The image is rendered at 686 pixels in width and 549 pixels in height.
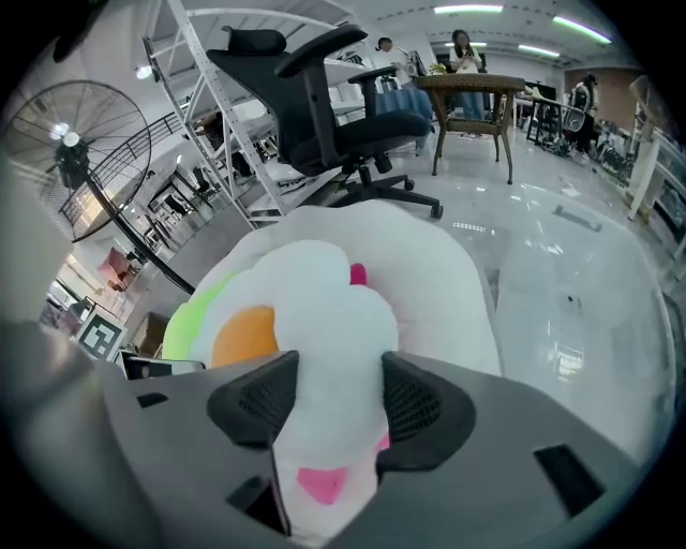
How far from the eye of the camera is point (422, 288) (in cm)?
23.3

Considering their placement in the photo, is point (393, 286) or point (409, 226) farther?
point (409, 226)

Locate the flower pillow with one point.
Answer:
[321, 288]

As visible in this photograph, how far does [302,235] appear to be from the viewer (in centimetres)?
46.4

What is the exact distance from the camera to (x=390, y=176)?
114.9 cm

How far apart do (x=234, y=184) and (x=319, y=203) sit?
25.21 inches

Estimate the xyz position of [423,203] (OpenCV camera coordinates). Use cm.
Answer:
(37.7, -30.3, 65.3)

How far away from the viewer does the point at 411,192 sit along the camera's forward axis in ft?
2.194

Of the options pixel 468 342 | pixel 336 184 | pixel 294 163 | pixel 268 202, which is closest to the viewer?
pixel 468 342

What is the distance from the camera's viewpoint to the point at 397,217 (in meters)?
0.341

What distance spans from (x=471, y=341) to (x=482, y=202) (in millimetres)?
885

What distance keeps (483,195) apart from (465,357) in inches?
39.10

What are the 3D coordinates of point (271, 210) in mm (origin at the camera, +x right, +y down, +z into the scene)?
(-482, -425, 1065)

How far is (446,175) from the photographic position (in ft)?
3.095

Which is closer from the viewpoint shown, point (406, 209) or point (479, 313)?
point (479, 313)

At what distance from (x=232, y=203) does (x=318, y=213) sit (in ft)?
3.533

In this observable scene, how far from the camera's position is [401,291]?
9.72 inches

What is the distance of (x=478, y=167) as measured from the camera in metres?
0.913
